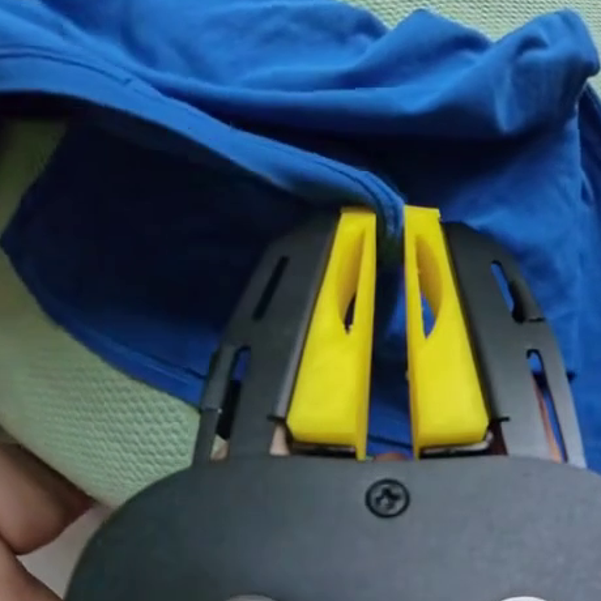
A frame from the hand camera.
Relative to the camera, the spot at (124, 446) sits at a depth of 23.8 centimeters.
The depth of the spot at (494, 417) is 6.2 centimeters.
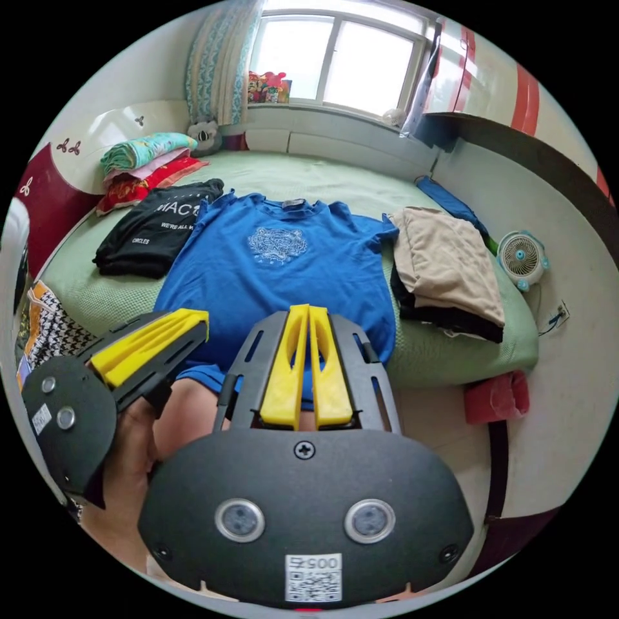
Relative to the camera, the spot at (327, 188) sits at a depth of 68.4 centimeters.
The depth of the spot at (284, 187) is 62.5 centimeters.
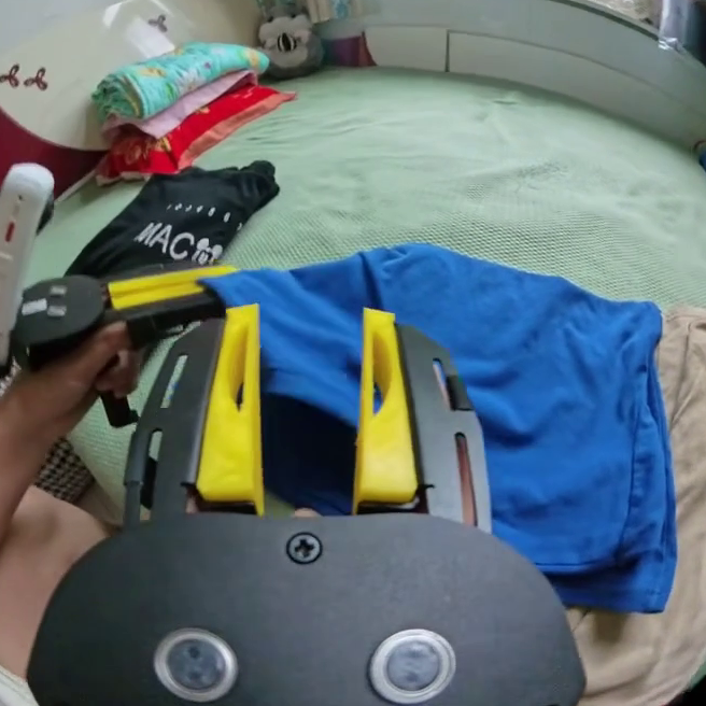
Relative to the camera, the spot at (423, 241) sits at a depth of 39.0 centimeters.
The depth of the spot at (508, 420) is 25.9 centimeters.
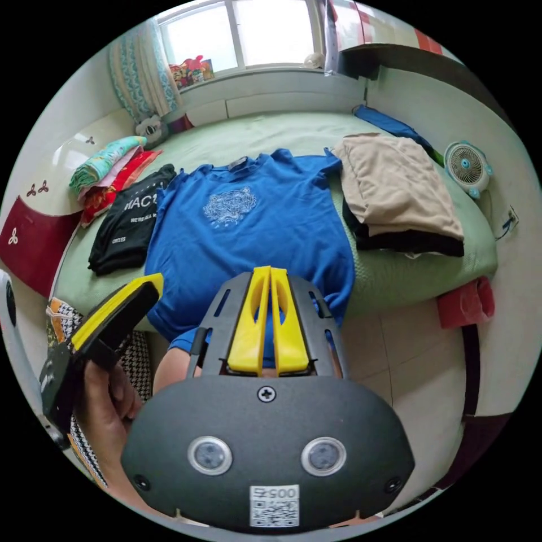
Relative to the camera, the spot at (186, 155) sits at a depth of 63.1 centimeters.
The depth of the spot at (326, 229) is 29.9 centimeters.
